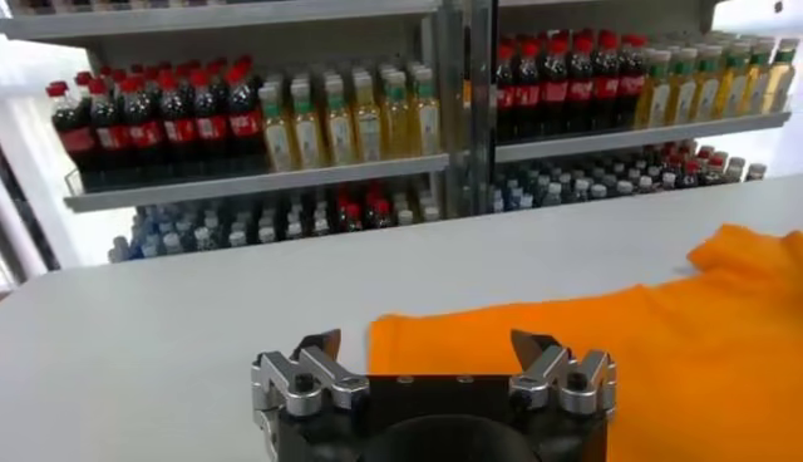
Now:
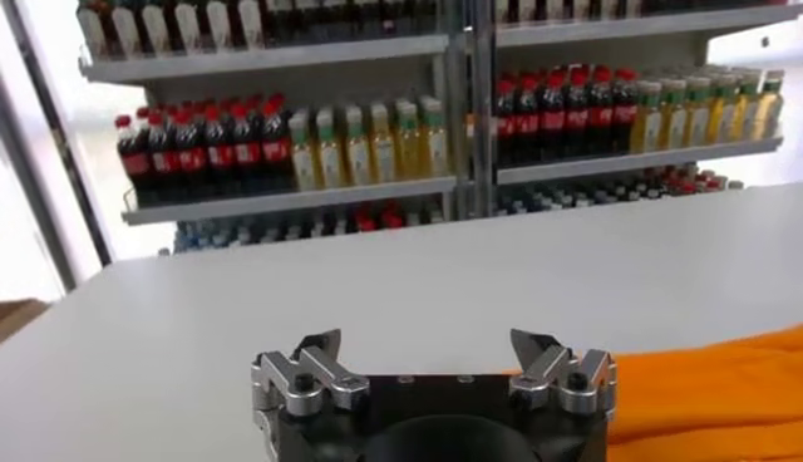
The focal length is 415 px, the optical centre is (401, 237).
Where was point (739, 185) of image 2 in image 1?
[740, 162]
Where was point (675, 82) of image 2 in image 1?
[685, 50]
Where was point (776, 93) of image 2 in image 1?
[788, 64]
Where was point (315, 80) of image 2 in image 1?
[288, 43]
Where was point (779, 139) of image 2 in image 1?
[787, 114]
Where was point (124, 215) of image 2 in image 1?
[68, 200]
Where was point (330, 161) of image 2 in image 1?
[308, 137]
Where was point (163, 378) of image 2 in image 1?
out of view
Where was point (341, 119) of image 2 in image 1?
[320, 89]
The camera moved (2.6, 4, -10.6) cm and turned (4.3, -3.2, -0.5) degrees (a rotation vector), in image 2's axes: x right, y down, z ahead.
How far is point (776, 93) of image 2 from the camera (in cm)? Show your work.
Same point in image 1: (788, 64)
Lens distortion: small
Without the rotation = (788, 64) rotated by (-4.3, 3.2, 0.5) degrees = (823, 95)
Disparity in x = 823 - 776 = 47 px
Pixels from centre = 823 - 401 = 422 px
Depth = (focal length · move right - pixels from centre · move ahead) / disparity = (415 · 2.6 - 422 · (-10.6)) / 47 = (1079 - (-4473.2)) / 47 = 5552.2 / 47 = 118.1 cm
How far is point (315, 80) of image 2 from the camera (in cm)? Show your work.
Same point in image 1: (288, 43)
Lens distortion: small
Without the rotation = (288, 43) rotated by (-4.3, 3.2, 0.5) degrees = (317, 81)
Disparity in x = 317 - 315 = 2 px, too small to triangulate
Estimated depth ≈ 133.5 cm
